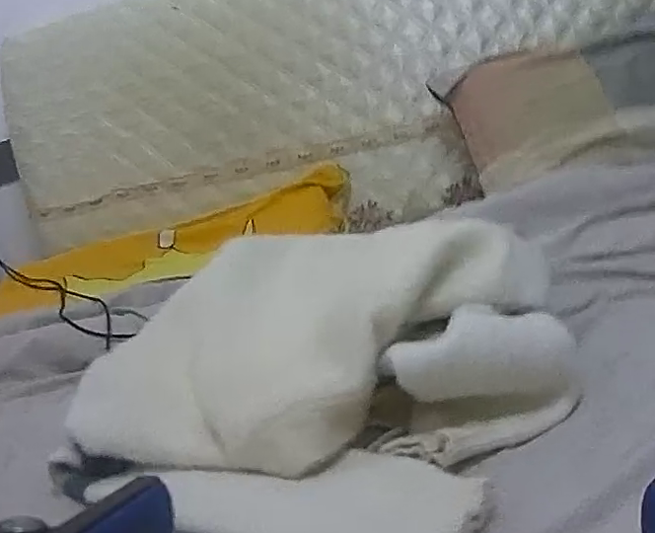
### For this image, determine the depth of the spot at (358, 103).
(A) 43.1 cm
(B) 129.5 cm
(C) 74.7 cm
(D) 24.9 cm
B

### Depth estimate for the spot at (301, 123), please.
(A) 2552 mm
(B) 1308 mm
B

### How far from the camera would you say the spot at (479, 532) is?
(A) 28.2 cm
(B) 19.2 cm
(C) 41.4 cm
C

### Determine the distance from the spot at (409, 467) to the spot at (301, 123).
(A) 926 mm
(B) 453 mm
A

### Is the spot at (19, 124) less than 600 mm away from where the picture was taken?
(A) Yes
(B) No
B

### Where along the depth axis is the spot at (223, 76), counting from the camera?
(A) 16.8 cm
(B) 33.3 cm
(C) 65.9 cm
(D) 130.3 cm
D

